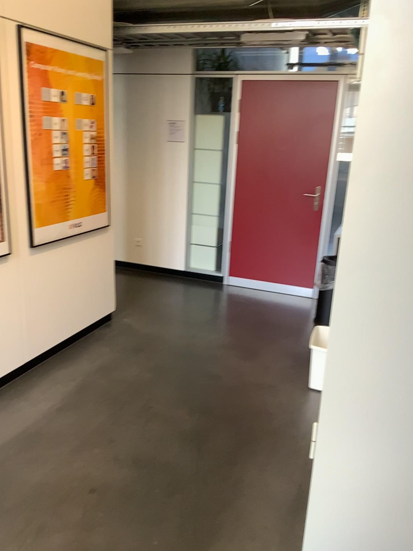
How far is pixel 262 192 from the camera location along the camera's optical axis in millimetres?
4992

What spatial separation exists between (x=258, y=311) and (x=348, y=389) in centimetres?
360

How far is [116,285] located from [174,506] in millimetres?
2855

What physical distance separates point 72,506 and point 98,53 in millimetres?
2942

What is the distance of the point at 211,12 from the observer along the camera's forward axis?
4297 mm

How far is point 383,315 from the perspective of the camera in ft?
3.15

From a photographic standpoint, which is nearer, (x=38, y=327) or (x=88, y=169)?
(x=38, y=327)

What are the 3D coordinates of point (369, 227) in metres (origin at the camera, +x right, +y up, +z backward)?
(0.31, 0.09, -0.93)

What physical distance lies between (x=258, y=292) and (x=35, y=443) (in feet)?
9.46

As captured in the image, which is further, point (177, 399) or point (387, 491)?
point (177, 399)

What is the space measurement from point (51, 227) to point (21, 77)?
3.12 ft

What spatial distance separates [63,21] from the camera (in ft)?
10.3

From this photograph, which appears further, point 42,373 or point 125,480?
point 42,373

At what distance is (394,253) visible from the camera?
0.92m

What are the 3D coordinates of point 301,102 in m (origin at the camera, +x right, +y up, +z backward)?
(0.92, 1.66, -4.75)

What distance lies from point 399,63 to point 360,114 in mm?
101

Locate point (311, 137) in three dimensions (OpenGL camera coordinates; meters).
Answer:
(1.02, 1.34, -4.78)

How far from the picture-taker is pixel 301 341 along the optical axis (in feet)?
13.2

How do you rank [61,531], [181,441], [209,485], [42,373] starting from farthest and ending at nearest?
[42,373]
[181,441]
[209,485]
[61,531]

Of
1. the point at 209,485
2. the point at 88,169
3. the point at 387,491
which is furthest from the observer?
the point at 88,169

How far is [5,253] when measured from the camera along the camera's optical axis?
2.95 metres

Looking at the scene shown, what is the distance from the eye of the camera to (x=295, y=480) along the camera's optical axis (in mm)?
2414

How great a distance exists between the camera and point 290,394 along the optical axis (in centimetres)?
321
